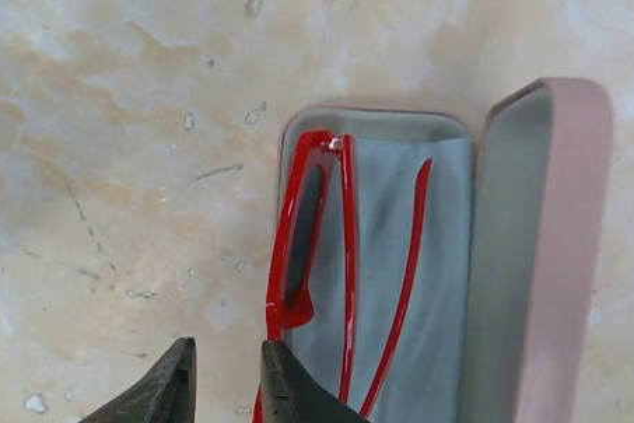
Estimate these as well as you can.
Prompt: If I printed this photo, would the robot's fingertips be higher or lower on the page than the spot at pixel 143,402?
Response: higher

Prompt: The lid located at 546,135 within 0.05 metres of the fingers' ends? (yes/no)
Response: no

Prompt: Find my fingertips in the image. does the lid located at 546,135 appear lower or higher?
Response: higher

